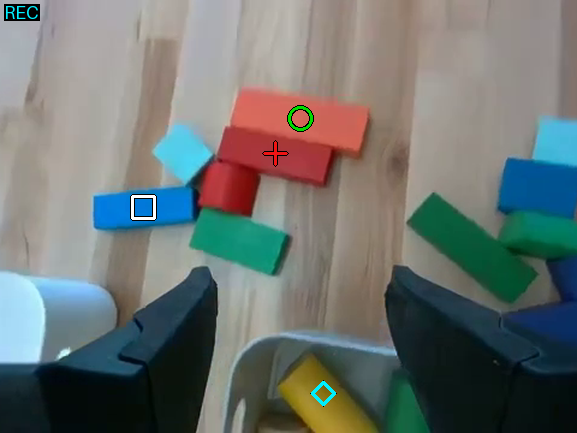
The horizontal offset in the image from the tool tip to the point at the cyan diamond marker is 2.3 cm right.
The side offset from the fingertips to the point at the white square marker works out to 9.5 cm left.
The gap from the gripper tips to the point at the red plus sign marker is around 16.1 cm.
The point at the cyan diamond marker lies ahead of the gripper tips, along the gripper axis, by 7.6 cm.
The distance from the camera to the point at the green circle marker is 25.8 cm.
